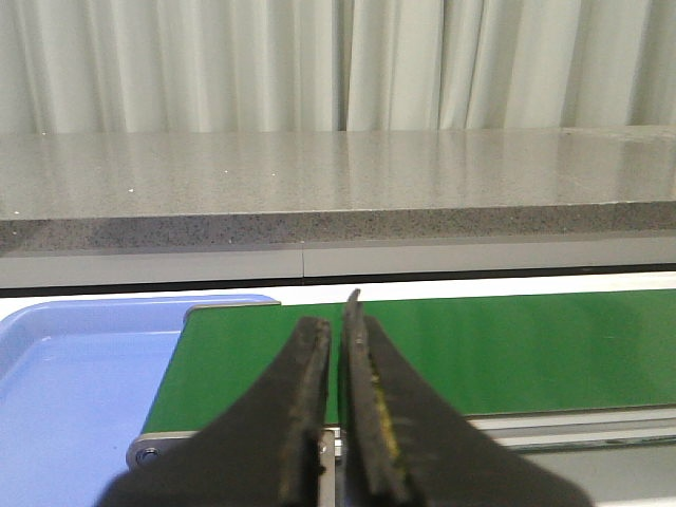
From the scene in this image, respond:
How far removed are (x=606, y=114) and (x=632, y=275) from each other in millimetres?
744

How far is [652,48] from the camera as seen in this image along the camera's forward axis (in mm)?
1202

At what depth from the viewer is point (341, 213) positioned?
0.605 m

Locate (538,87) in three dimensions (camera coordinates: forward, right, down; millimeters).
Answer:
(1220, 466, -334)

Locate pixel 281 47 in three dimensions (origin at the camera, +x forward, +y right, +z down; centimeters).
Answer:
(112.5, -12.4, -39.6)

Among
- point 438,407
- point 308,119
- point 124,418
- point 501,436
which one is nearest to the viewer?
point 438,407

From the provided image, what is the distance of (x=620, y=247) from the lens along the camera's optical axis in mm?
655

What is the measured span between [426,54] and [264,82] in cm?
36.1

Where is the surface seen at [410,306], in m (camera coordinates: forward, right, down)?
(0.434, 0.060, 0.064)

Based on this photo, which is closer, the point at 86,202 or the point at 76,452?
the point at 76,452

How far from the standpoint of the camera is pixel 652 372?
345mm

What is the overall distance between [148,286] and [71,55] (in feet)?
2.291

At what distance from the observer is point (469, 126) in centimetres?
122.0

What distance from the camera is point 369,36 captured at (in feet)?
3.752

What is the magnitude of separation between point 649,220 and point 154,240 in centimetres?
59.5

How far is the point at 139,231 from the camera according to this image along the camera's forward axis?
592 millimetres

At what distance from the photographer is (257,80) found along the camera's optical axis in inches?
44.50

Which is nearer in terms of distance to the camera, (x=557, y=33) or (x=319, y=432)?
(x=319, y=432)

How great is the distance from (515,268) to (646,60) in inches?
34.15

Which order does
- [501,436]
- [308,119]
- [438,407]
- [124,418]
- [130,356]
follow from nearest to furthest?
1. [438,407]
2. [501,436]
3. [124,418]
4. [130,356]
5. [308,119]

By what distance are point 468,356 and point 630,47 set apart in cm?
111.7

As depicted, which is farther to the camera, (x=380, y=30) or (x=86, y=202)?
(x=380, y=30)

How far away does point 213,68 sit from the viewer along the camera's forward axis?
1.138 metres
